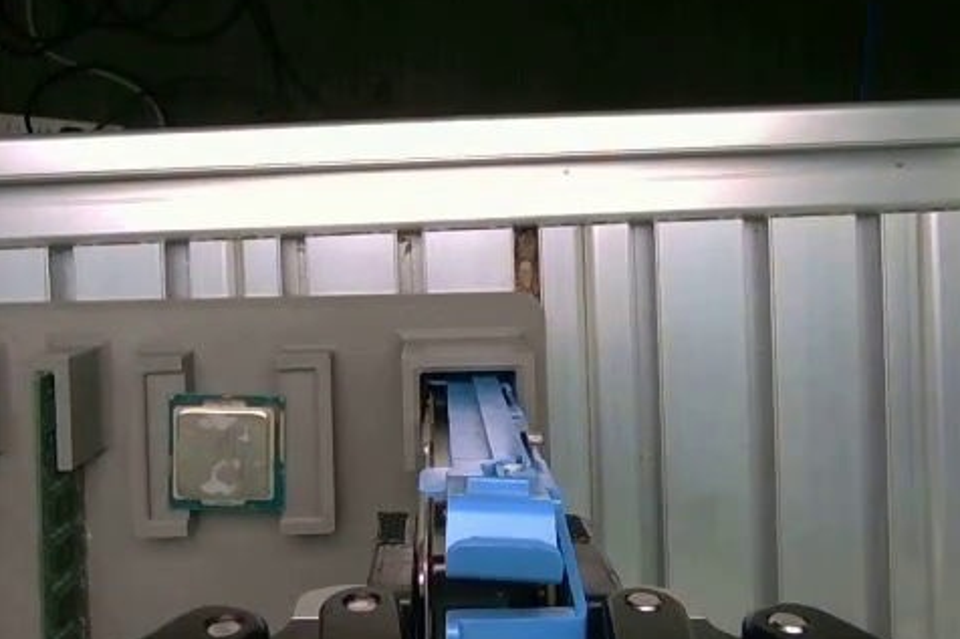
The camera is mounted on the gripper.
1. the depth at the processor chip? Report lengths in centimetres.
25.2 centimeters
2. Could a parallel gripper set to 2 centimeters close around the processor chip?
no
